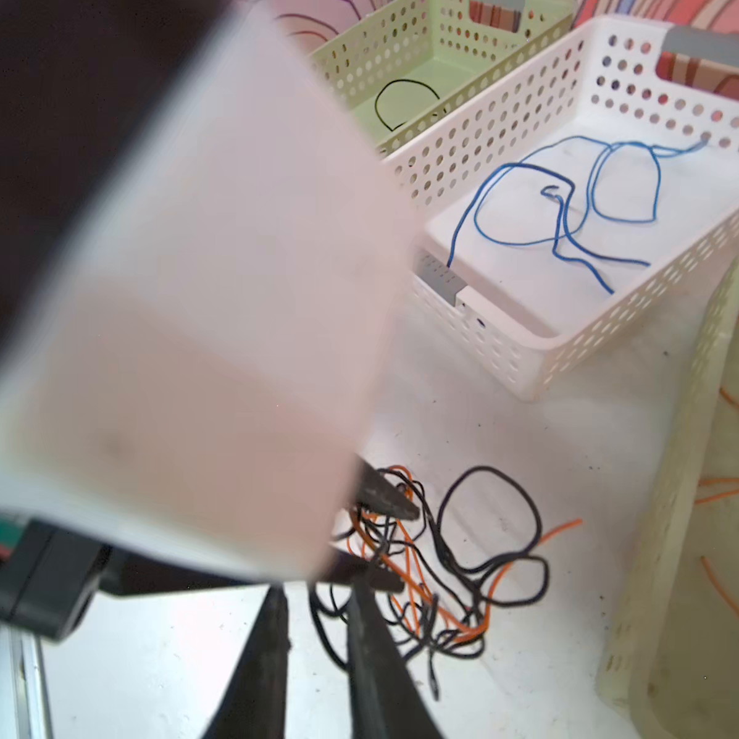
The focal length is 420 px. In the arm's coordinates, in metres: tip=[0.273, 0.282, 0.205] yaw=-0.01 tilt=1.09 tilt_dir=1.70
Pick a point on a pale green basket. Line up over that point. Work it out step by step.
Pale green basket: at (691, 678)
Spot straight below the gripper: (390, 647)
Offset right in the picture ≈ 0.149 m
Offset up in the picture ≈ -0.016 m
Picture right, in the arm's axes = (cos(yaw), sin(yaw)) = (cos(-0.01), sin(-0.01)) = (1.000, -0.010)
Picture up, in the arm's axes = (-sin(yaw), cos(yaw)) = (0.010, 1.000)
Move = offset right × picture right + offset up × picture up = 0.149 × (1.000, -0.010) + (-0.016) × (0.010, 1.000) = (0.149, -0.017) m
Goal = tip + move = (0.273, 0.282) + (0.149, -0.017) = (0.422, 0.265) m
Length of the move = √(0.149² + (-0.017)²) = 0.150 m
Already lined up (within 0.02 m)? 0.150 ≥ 0.02, so no
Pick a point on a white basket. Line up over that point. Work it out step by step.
White basket: at (530, 313)
Spot straight below the gripper: (390, 647)
Offset right in the picture ≈ 0.138 m
Offset up in the picture ≈ 0.208 m
Picture right, in the arm's axes = (cos(yaw), sin(yaw)) = (cos(-0.01), sin(-0.01)) = (1.000, -0.010)
Picture up, in the arm's axes = (-sin(yaw), cos(yaw)) = (0.010, 1.000)
Move = offset right × picture right + offset up × picture up = 0.138 × (1.000, -0.010) + 0.208 × (0.010, 1.000) = (0.140, 0.207) m
Goal = tip + move = (0.273, 0.282) + (0.140, 0.207) = (0.413, 0.489) m
Length of the move = √(0.140² + 0.207²) = 0.250 m
Already lined up (within 0.02 m)? 0.250 ≥ 0.02, so no
